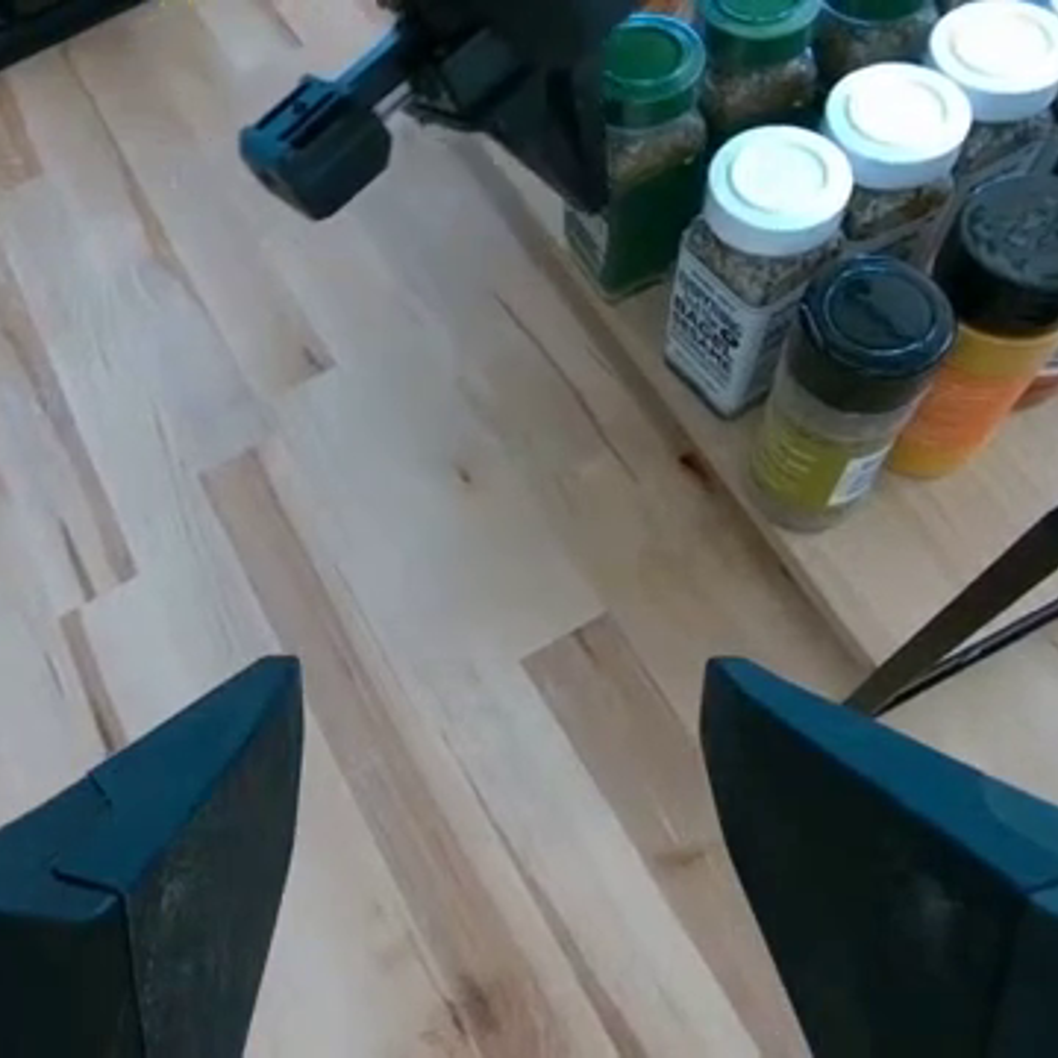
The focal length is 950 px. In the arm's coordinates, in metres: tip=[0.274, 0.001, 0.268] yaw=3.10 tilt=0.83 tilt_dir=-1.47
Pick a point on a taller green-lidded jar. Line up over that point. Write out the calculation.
Taller green-lidded jar: at (762, 69)
Spot straight below the gripper: (558, 911)
Offset right in the picture ≈ 0.091 m
Offset up in the picture ≈ 0.268 m
Picture right, in the arm's axes = (cos(yaw), sin(yaw)) = (cos(3.10), sin(3.10)) = (-0.999, 0.042)
Picture up, in the arm's axes = (-sin(yaw), cos(yaw)) = (-0.042, -0.999)
Move = offset right × picture right + offset up × picture up = 0.091 × (-0.999, 0.042) + 0.268 × (-0.042, -0.999) = (-0.102, -0.264) m
New position = tip + move = (0.274, 0.001) + (-0.102, -0.264) = (0.172, -0.263) m
Distance to move = √((-0.102)² + (-0.264)²) = 0.283 m
Lined up before the move (within 0.02 m)? 0.283 ≥ 0.02, so no
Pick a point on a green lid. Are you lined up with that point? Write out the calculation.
Green lid: at (650, 54)
Spot straight below the gripper: (558, 911)
Offset right in the picture ≈ 0.051 m
Offset up in the picture ≈ 0.267 m
Picture right, in the arm's axes = (cos(yaw), sin(yaw)) = (cos(3.10), sin(3.10)) = (-0.999, 0.042)
Picture up, in the arm's axes = (-sin(yaw), cos(yaw)) = (-0.042, -0.999)
Move = offset right × picture right + offset up × picture up = 0.051 × (-0.999, 0.042) + 0.267 × (-0.042, -0.999) = (-0.062, -0.265) m
New position = tip + move = (0.274, 0.001) + (-0.062, -0.265) = (0.212, -0.264) m
Distance to move = √((-0.062)² + (-0.265)²) = 0.272 m
Lined up (within 0.02 m)? 0.272 ≥ 0.02, so no
